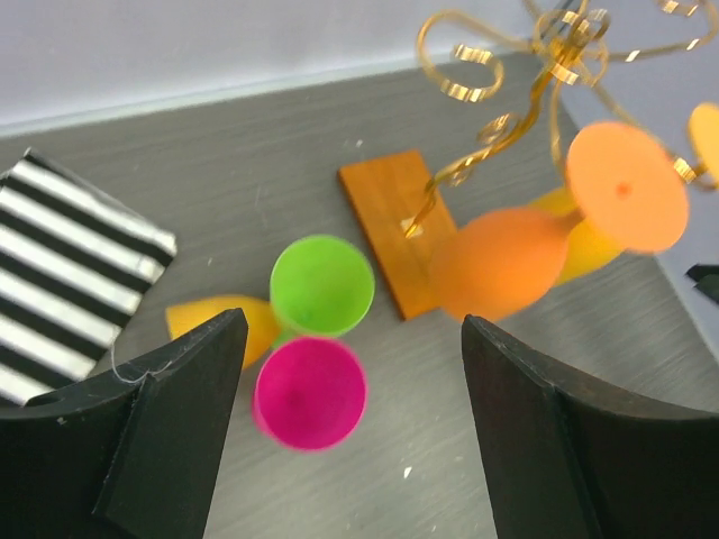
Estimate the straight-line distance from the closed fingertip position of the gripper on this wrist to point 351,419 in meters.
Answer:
0.209

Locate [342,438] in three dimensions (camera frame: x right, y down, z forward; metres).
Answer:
(-0.013, 0.121, 0.319)

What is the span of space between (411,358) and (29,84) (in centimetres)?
52.0

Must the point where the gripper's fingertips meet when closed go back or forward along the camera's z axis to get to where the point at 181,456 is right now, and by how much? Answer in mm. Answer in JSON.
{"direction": "back", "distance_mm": 54}

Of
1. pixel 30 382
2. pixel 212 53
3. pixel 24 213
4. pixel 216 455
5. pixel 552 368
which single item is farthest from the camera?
pixel 212 53

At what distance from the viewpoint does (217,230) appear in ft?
1.683

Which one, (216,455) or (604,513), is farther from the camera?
(216,455)

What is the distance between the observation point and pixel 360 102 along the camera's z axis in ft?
2.070

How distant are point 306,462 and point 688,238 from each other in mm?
677

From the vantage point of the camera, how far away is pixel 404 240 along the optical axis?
1.809 feet

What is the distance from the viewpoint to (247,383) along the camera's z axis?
466 mm

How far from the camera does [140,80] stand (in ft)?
1.715

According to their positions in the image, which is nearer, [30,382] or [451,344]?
[30,382]

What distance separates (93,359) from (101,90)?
1.035 ft

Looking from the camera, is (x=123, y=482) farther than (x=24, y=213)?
No

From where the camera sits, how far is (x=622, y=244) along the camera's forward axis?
21.5 centimetres

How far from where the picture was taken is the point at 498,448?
0.111 m

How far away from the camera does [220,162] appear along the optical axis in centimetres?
54.2

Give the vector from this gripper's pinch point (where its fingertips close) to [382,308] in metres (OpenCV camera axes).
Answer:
(0.030, 0.027, 0.386)

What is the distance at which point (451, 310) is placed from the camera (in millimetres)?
360

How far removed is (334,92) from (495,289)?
43.3 cm

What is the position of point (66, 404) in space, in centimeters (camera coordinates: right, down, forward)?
(-4.6, 2.1, 6.8)

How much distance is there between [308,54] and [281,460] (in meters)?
0.519

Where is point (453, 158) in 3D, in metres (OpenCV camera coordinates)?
(0.137, -0.166, 0.643)

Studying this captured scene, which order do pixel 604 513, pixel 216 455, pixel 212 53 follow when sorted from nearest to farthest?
pixel 604 513, pixel 216 455, pixel 212 53

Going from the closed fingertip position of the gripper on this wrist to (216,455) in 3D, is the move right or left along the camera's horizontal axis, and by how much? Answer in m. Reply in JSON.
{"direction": "left", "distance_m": 0.037}

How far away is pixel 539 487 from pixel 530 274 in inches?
9.02
